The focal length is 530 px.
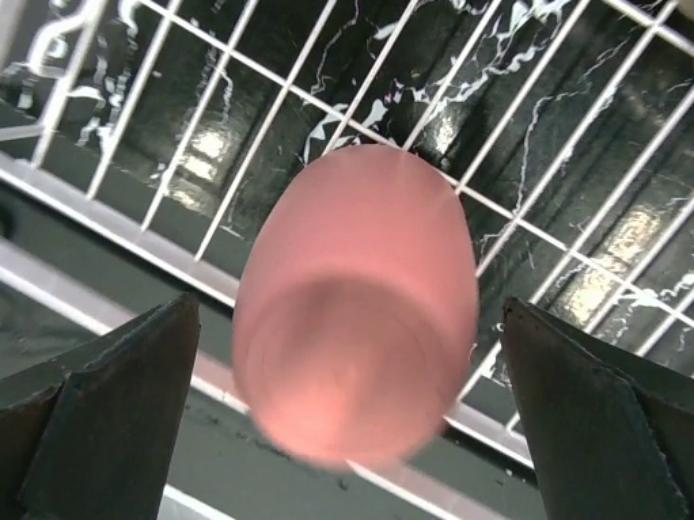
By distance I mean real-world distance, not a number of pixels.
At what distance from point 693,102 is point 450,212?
0.147 meters

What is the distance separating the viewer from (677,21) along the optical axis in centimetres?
21.7

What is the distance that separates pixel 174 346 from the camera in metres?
0.133

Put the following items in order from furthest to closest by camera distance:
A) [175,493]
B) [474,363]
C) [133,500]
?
[175,493] > [474,363] > [133,500]

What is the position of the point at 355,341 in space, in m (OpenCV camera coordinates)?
(0.002, 0.018, 0.119)

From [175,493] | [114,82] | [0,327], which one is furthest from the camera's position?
[175,493]

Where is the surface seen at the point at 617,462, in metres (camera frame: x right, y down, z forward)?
(0.043, 0.032, 0.085)

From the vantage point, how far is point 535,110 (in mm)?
238

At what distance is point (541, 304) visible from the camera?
268 millimetres

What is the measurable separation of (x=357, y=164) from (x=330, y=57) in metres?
0.092

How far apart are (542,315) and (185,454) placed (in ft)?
0.846

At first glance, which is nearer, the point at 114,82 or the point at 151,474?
the point at 151,474

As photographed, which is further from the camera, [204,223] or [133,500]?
[204,223]

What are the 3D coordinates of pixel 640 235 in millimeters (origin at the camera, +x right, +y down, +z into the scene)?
(141, -12, 251)

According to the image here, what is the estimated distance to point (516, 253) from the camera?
26.1cm

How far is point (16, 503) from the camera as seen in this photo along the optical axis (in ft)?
0.239

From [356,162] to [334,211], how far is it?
4.4 centimetres

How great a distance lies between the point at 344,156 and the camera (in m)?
0.186

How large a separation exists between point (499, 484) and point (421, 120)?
0.207 m

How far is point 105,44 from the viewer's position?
248 millimetres

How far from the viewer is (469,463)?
0.986 feet

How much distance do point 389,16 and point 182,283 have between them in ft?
0.547
